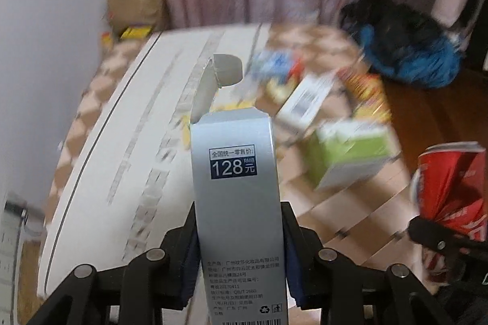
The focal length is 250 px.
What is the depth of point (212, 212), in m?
0.088
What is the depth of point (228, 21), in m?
1.128
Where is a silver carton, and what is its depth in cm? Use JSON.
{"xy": [238, 217], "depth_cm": 8.6}
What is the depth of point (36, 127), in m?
0.610
